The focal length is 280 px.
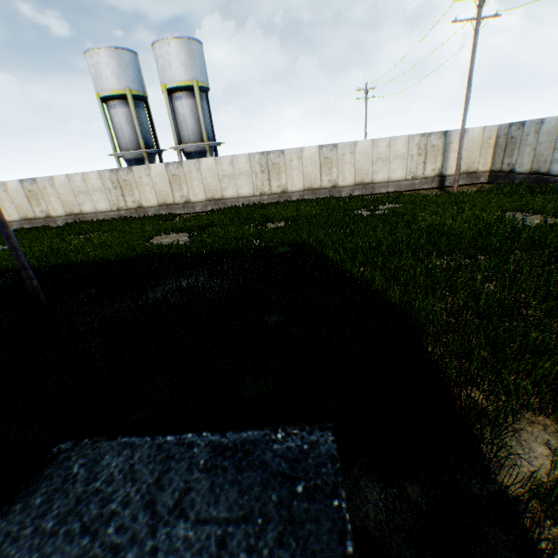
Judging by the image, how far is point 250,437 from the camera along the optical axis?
2.91 m

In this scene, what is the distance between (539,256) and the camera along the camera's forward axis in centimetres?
680

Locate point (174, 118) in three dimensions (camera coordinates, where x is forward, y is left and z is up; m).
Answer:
(24.72, 9.23, 14.25)

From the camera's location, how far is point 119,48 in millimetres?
22391

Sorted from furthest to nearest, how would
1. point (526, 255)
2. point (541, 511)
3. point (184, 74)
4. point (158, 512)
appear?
point (184, 74) > point (526, 255) > point (541, 511) > point (158, 512)

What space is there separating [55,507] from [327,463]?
8.05 ft

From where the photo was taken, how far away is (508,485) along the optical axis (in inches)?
103

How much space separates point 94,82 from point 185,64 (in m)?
7.94

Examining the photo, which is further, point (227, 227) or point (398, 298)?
point (227, 227)

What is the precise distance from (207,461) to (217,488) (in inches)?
11.4

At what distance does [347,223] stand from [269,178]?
9806mm

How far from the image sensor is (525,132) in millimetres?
16516

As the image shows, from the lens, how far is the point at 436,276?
671 centimetres

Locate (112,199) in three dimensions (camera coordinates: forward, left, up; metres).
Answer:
(21.03, 12.59, 6.01)

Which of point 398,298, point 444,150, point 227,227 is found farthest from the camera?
point 444,150

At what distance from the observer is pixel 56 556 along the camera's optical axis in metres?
2.15

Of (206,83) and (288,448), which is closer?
(288,448)

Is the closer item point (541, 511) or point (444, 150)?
point (541, 511)

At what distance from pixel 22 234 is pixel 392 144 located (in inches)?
1035

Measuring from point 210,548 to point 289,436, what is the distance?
42.2 inches

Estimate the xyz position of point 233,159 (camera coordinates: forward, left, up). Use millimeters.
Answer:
(19781, 3245, 8438)

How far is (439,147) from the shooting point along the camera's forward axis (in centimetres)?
1923

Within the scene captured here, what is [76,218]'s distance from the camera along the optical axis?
21641 mm
